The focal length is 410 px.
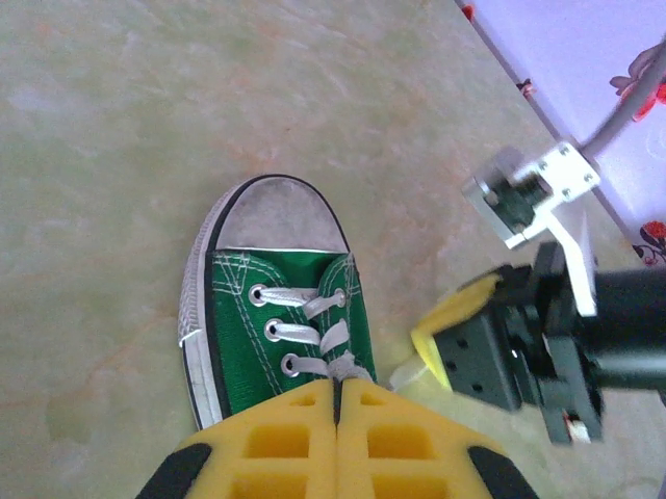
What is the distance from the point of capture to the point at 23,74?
20.9 centimetres

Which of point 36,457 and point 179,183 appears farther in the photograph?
point 179,183

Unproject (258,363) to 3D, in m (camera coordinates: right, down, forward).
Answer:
(-0.032, 0.049, 0.174)

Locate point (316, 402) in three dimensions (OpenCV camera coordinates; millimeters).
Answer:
(-3, 30, 79)

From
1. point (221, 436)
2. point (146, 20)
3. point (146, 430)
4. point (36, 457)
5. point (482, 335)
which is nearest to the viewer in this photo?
point (221, 436)

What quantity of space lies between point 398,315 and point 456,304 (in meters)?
0.042

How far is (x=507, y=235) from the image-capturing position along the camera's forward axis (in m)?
0.185

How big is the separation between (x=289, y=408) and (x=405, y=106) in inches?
15.02

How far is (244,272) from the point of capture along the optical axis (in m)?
0.184

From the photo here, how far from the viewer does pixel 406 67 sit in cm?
45.0

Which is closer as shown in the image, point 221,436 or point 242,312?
point 221,436

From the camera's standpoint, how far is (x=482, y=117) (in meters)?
0.495

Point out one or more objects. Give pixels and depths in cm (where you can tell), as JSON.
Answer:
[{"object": "laces", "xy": [303, 333]}, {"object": "grey-white toe cap", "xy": [282, 218], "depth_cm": 20.1}]

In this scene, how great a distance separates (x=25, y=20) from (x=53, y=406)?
0.210m

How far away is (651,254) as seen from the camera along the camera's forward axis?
1.950 feet

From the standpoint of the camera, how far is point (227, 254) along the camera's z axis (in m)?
0.185

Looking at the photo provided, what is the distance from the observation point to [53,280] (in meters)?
0.172

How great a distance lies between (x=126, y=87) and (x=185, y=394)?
0.588 ft
